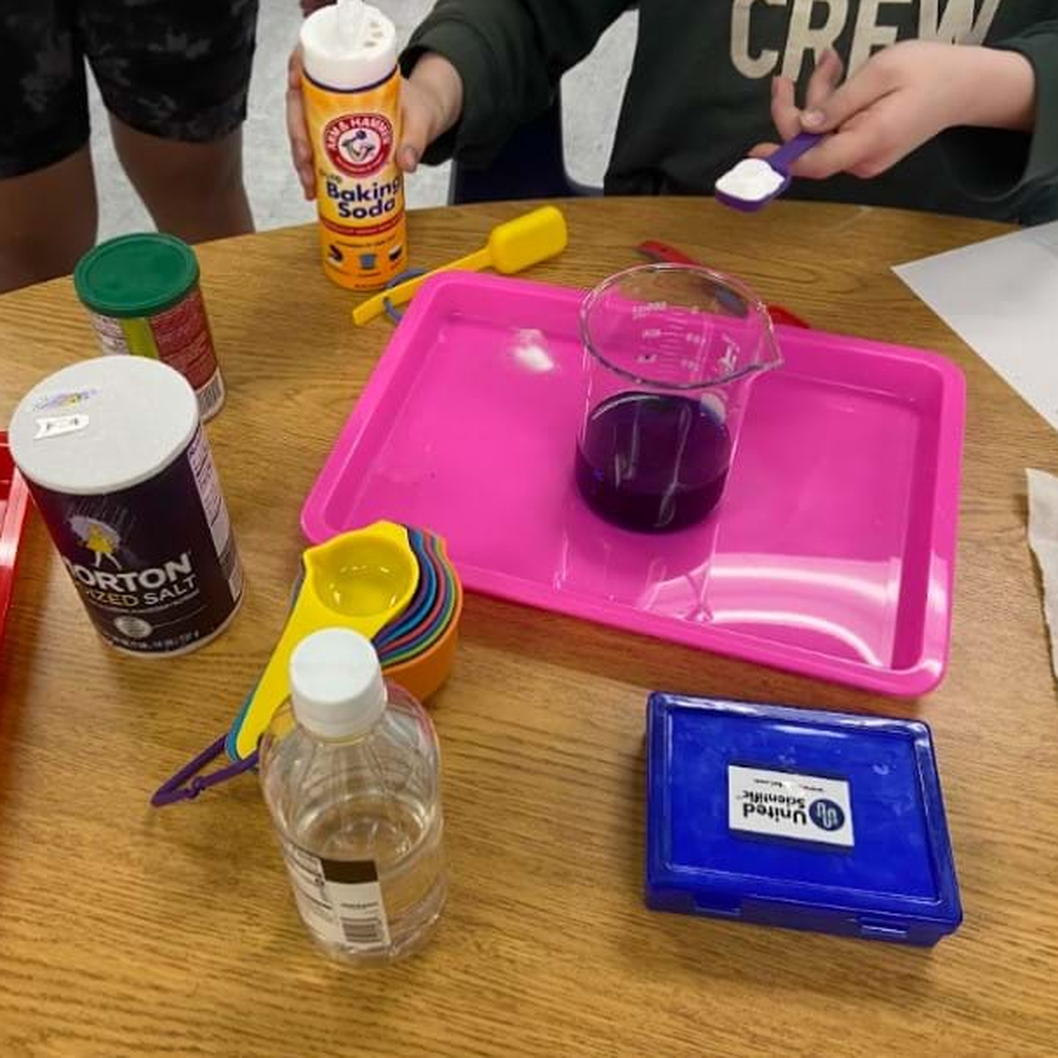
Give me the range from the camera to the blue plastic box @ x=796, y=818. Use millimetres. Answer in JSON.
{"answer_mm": 669}
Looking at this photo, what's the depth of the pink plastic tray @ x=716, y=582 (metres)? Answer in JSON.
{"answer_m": 0.803}
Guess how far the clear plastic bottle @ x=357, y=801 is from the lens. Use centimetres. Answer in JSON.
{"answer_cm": 66.2}
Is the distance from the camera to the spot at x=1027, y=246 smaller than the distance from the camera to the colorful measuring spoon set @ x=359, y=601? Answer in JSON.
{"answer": false}
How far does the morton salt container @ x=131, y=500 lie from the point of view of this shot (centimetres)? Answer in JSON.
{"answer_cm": 67.1}
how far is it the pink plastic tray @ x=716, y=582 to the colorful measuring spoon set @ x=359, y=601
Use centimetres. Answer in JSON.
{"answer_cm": 18.6}
